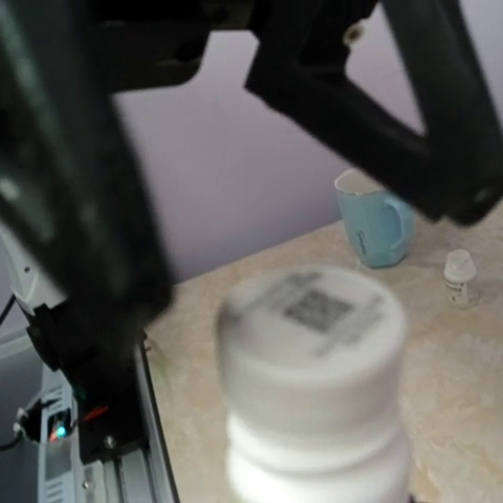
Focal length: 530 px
[request] Suppose this photo were printed on window glass so it reads correctly from indoors. Seen from indoors, is the light blue mug to the left or right of the white cap located at <459, 269>?
[reply] left
[request] If the white cap located at <459, 269> slid steadily leftward across the picture while the light blue mug stayed put, would their side-to-side gap shrink at first?
[reply] yes
